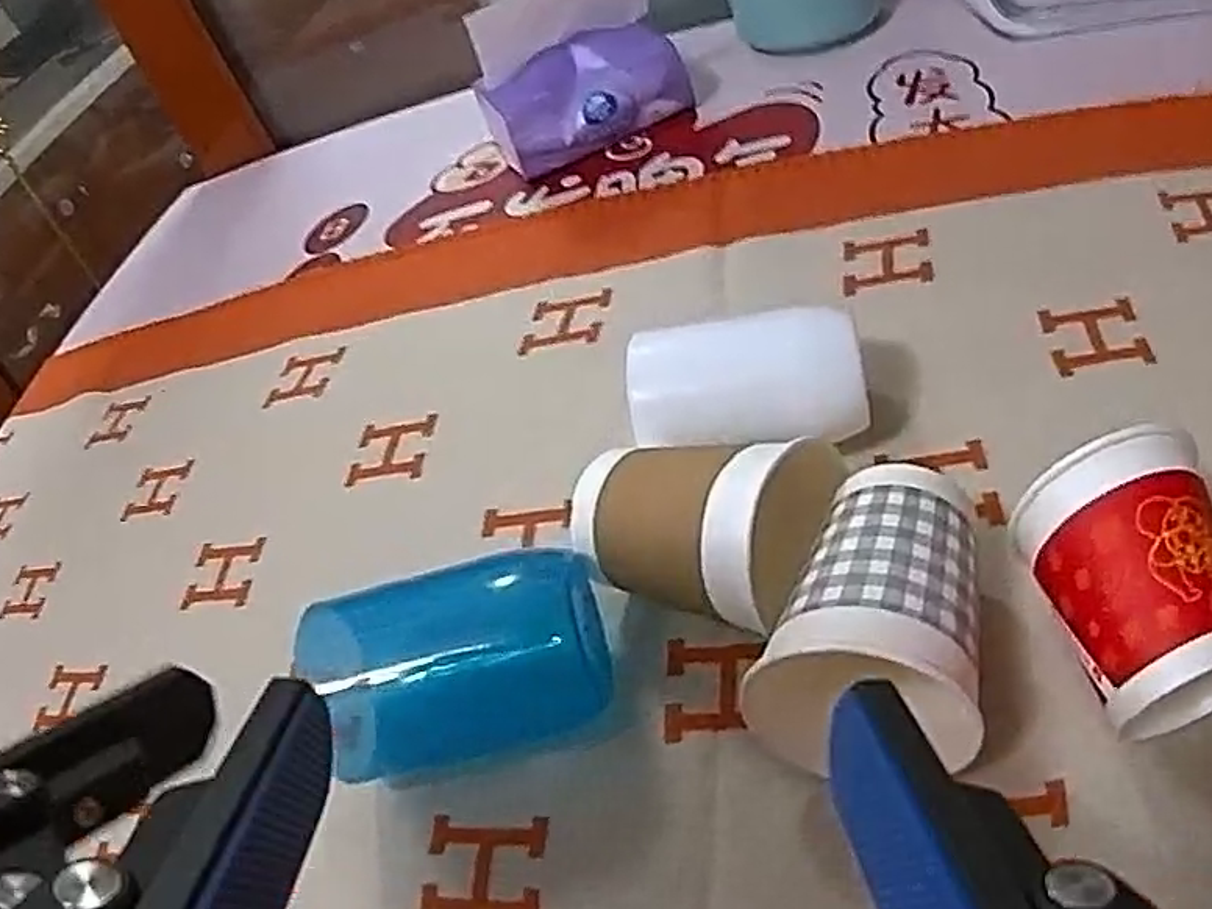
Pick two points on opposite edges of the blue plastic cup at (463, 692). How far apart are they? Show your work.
Real span: about 7.0 cm
Endpoints: (432, 571), (482, 763)
Span in the image = sqrt((482 - 432)^2 + (763 - 571)^2) = 198 px
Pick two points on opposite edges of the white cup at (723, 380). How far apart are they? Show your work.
Real span: about 9.0 cm
Endpoints: (627, 387), (865, 371)
Span in the image = sqrt((865 - 627)^2 + (387 - 371)^2) = 239 px
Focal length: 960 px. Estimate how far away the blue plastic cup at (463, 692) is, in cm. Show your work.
Depth = focal length * real span / span in the image = 960 * 7.0 / 198 = 33.9 cm
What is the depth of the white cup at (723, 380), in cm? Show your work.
Depth = focal length * real span / span in the image = 960 * 9.0 / 239 = 36.2 cm
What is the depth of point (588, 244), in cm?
55.4
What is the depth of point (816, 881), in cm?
26.3
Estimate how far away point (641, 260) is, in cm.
52.4
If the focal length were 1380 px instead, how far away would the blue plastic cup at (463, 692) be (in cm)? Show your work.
Depth = focal length * real span / span in the image = 1380 * 7.0 / 198 = 48.8 cm
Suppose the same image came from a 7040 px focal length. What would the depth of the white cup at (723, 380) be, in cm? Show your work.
Depth = focal length * real span / span in the image = 7040 * 9.0 / 239 = 265.1 cm
